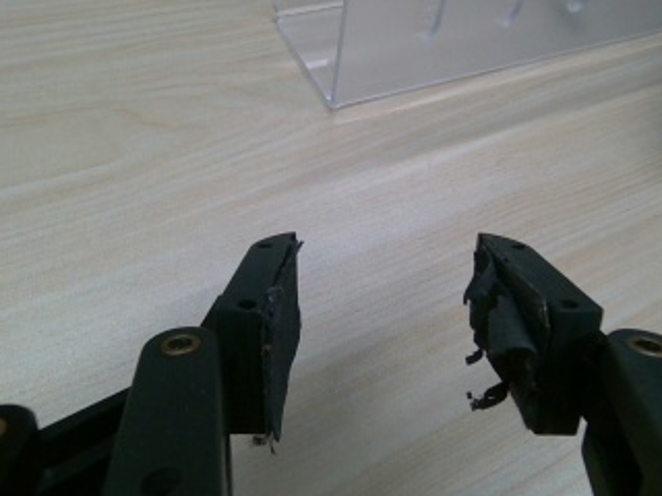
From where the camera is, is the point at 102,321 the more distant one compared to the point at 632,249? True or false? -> false
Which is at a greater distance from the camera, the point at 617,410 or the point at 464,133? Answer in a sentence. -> I think the point at 464,133.
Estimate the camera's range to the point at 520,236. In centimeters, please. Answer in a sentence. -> It's 16.1 cm away.
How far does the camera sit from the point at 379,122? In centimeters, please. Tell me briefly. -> 18.3 cm or so.
